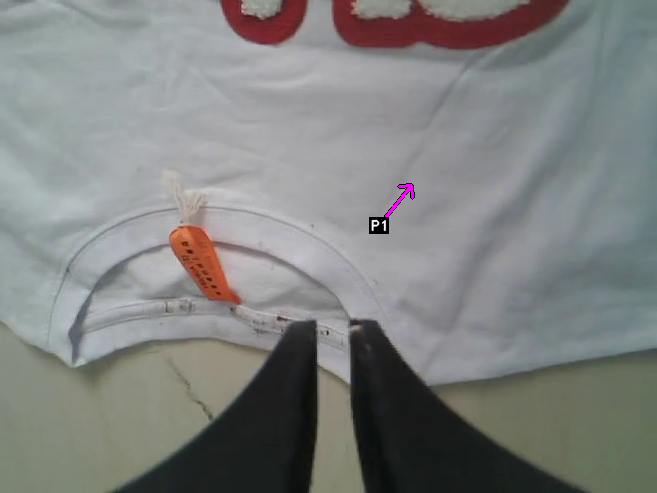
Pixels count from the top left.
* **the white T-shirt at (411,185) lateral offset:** Right by 4 centimetres
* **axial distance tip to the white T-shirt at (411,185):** 12 centimetres
